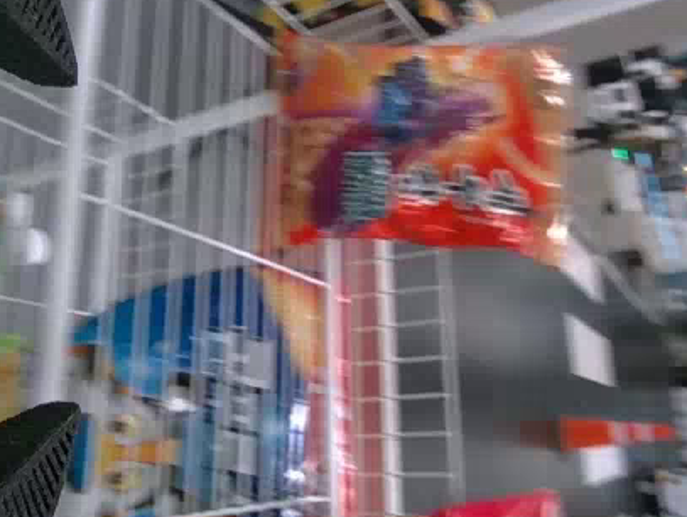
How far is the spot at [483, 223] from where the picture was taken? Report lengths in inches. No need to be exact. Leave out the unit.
19
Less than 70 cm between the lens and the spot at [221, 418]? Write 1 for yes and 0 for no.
1
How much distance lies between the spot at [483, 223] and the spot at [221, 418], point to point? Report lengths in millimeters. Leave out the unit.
238
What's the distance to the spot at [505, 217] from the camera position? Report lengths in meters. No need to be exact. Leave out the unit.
0.47
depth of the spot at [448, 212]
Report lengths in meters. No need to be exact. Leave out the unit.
0.47
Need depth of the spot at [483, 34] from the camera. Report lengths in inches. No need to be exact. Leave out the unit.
20
